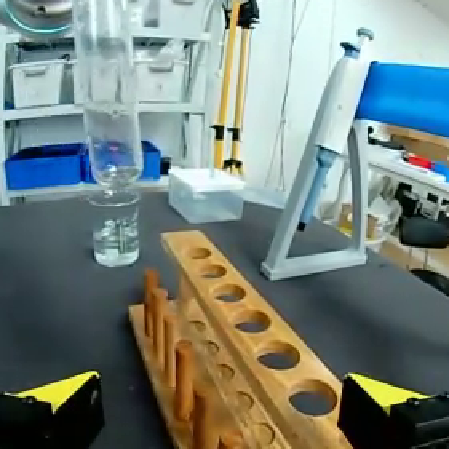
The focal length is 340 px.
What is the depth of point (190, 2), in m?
1.42
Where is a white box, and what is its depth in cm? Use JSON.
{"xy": [206, 190], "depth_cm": 54.2}
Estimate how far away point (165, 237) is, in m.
0.28
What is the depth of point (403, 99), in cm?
25.4
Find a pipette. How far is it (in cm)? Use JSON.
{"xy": [328, 128], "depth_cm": 30.3}
